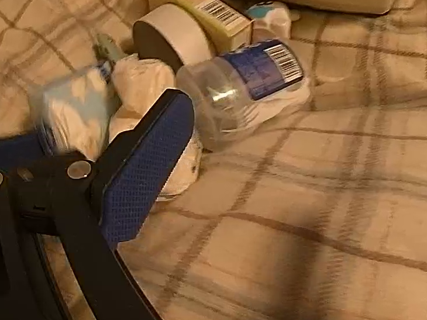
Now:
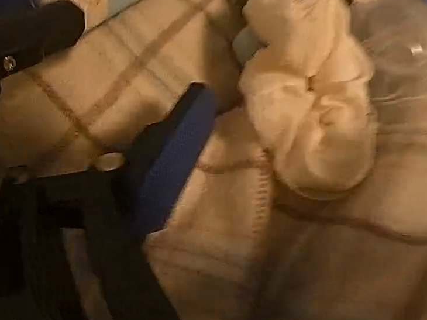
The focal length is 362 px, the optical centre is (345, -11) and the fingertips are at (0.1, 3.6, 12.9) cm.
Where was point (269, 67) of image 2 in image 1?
[122, 114]
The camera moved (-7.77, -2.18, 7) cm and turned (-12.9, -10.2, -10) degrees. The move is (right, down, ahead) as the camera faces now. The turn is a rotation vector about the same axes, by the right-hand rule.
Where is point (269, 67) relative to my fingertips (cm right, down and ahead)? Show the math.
In image 1: (122, 114)
Lens distortion: too large to triangulate
Estimated depth ≈ 14.0 cm
Right of the camera = (x − centre x) × depth ÷ focal length = (269 − 345) × 14.0 ÷ 362 = -2.9 cm
Down from the camera = (y − centre y) × depth ÷ focal length = (67 − (-11)) × 14.0 ÷ 362 = 3.0 cm
From the fingertips = (right, down, depth) − fingertips = (-2.9, 3.0, 14.0) − (0.1, 3.6, 12.9) = (-3.0, -0.6, 1.1) cm
Between the fingers? maybe
